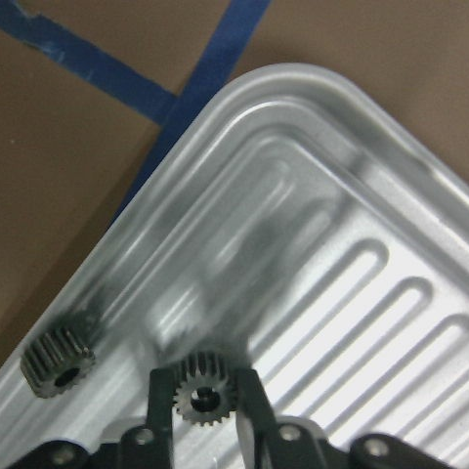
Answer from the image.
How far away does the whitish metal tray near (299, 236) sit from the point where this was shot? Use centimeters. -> around 14.4 cm
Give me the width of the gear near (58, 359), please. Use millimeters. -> around 21 mm
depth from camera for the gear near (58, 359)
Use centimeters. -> around 14.3 cm
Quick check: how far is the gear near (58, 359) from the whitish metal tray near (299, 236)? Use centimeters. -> around 8.5 cm
